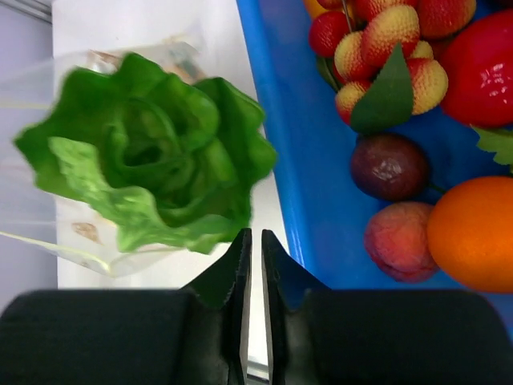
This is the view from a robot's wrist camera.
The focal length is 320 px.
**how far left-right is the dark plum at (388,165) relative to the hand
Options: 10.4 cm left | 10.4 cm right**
10.4 cm right

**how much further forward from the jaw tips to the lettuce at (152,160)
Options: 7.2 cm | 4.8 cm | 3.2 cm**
4.8 cm

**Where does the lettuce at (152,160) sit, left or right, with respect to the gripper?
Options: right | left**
left

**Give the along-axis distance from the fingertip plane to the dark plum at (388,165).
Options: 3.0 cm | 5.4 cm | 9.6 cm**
9.6 cm

